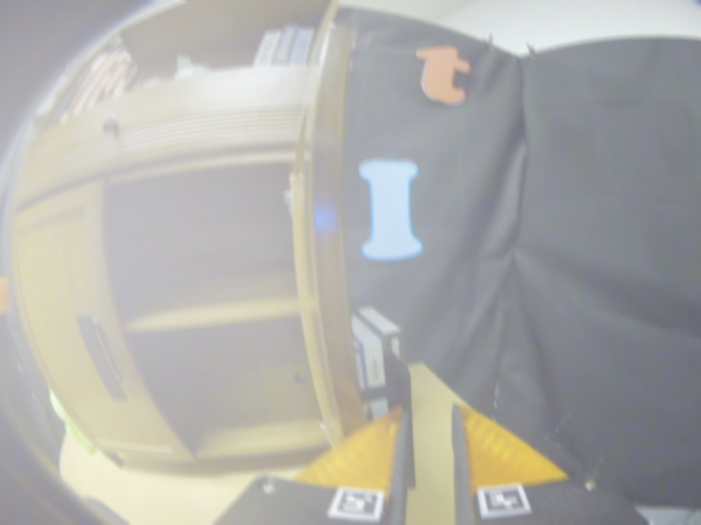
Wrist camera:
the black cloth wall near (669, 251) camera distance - 39.5 cm.
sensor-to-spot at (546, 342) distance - 74.9 cm.
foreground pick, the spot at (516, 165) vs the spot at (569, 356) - The spot at (569, 356).
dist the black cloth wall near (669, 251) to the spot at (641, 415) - 50.6 cm.
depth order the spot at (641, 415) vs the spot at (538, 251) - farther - The spot at (538, 251).
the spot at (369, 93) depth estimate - 81.9 cm.
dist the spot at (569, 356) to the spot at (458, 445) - 85.6 cm.
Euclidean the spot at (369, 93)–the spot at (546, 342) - 106.3 cm.
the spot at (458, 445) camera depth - 8.6 cm.
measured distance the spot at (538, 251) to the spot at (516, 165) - 35.1 cm.
